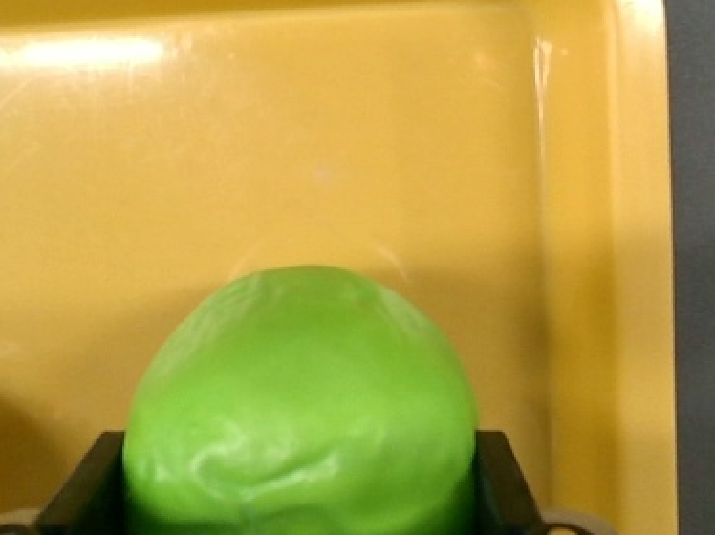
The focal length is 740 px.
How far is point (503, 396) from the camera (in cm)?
20.8
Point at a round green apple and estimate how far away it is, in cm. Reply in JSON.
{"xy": [299, 455], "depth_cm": 12.2}
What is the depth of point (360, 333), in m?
0.137
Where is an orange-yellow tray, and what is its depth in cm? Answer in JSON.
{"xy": [18, 127], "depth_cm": 19.9}
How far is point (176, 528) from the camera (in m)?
0.126
